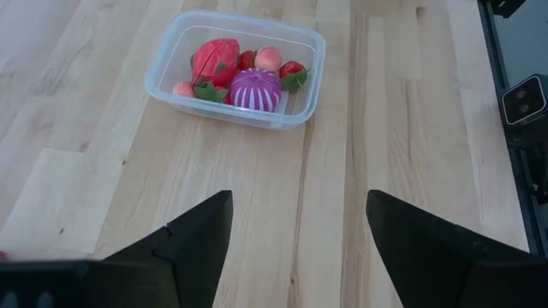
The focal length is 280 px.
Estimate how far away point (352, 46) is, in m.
0.366
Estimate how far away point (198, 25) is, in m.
0.317
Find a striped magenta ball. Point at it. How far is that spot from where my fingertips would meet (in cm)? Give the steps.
Where the fingertips would meet: at (301, 205), depth ≈ 11.0 cm
Striped magenta ball: at (255, 86), depth ≈ 28.3 cm
Ahead = object depth − fingertip depth = 28.3 − 11.0 = 17.3 cm
Right of the fingertips ≈ -3.1 cm
Down from the fingertips ≈ -9.0 cm
Straight-line distance = √(ahead² + right² + down²) = √(17.3² + (-3.1)² + (-9.0)²) = 19.7 cm
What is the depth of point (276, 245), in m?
0.266
